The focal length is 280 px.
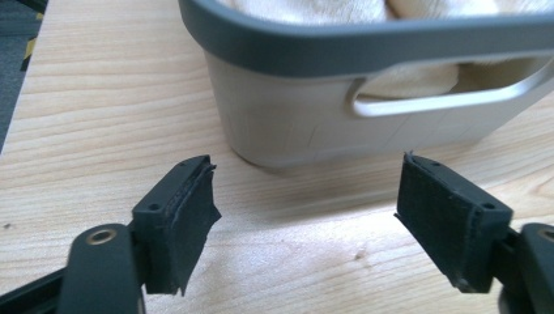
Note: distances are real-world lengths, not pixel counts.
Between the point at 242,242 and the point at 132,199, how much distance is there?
0.059 meters

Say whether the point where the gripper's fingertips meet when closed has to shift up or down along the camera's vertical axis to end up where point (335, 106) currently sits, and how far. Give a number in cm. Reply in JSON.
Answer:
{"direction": "up", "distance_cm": 2.6}

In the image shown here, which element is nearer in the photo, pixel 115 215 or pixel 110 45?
pixel 115 215

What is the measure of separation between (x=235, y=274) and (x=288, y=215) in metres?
0.037

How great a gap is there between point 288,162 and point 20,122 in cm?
15.0

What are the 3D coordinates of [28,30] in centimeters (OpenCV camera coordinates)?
(-90.6, -45.9, 102.5)

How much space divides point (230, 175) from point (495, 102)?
0.417 feet

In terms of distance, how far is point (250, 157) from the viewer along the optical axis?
0.145m

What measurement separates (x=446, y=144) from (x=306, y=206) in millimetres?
93

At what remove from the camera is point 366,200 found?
0.488 ft

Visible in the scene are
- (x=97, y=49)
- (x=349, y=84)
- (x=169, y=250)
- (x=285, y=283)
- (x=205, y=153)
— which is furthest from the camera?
(x=97, y=49)

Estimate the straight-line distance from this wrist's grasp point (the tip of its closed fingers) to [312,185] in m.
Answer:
0.039

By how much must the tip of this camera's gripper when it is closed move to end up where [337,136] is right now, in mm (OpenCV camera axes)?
(18, -17, 14)

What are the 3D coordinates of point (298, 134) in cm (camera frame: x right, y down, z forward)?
(0.9, -1.0, 11.9)

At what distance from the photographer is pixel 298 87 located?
0.297 ft

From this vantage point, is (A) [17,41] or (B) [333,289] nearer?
(B) [333,289]

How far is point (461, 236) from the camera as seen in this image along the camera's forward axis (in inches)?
2.80

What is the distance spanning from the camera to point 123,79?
0.178 meters

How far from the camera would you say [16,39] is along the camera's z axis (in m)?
0.999

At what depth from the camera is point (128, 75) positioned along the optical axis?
180mm

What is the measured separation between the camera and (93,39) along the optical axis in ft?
0.637

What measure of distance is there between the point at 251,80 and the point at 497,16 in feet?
0.250

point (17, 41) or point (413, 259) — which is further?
point (17, 41)

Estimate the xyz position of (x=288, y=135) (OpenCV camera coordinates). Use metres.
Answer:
(0.005, -0.009, 0.120)

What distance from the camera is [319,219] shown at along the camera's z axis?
14.2cm

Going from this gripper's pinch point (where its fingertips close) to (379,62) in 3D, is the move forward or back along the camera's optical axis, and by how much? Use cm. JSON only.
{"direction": "back", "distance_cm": 3.0}

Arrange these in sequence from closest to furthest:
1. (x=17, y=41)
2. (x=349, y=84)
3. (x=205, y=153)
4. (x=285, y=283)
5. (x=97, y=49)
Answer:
1. (x=349, y=84)
2. (x=285, y=283)
3. (x=205, y=153)
4. (x=97, y=49)
5. (x=17, y=41)
